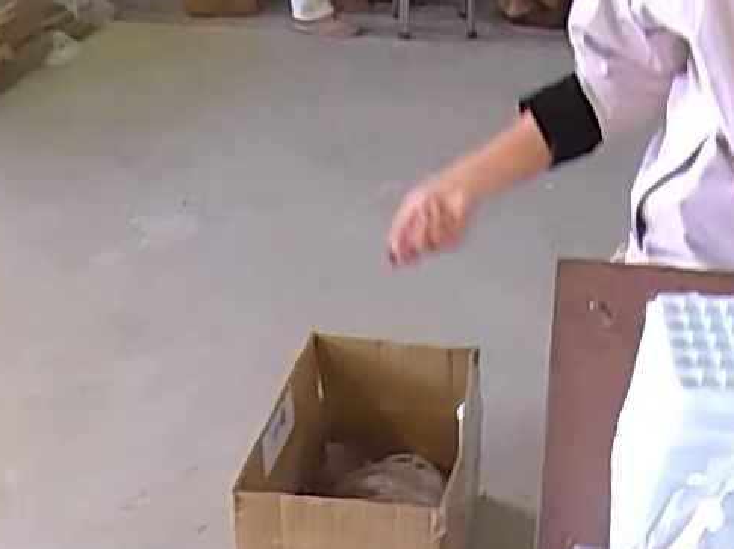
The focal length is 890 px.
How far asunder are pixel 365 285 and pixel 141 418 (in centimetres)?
50.4

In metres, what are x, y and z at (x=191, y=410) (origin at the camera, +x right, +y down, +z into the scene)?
(-0.323, 0.260, 1.705)

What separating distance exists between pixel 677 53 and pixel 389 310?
1028 mm

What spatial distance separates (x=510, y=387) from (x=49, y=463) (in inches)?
33.03

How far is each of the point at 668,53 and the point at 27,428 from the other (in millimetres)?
1371

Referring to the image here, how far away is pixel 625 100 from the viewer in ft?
3.31

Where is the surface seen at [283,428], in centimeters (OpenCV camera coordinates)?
(-11.7, 22.3, 128.0)

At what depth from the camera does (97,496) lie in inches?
62.53

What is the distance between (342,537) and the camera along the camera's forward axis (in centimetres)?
110.7

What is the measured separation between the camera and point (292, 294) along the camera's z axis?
1852 mm

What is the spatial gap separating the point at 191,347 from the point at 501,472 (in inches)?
26.60

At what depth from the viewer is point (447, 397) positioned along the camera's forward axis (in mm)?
1363

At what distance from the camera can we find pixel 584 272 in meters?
0.74

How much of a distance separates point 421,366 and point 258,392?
45.4 centimetres

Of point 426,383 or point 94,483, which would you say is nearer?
point 426,383

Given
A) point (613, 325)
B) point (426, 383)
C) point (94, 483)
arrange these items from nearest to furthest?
point (613, 325) → point (426, 383) → point (94, 483)

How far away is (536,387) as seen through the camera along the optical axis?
59.18 inches

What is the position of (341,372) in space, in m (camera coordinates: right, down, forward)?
(-0.039, 0.159, 1.422)

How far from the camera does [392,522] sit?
1076mm

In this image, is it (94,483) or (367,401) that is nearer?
(367,401)

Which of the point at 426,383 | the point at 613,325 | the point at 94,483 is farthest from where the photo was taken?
the point at 94,483

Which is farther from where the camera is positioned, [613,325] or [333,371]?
[333,371]

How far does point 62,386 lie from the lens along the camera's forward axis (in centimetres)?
183.5
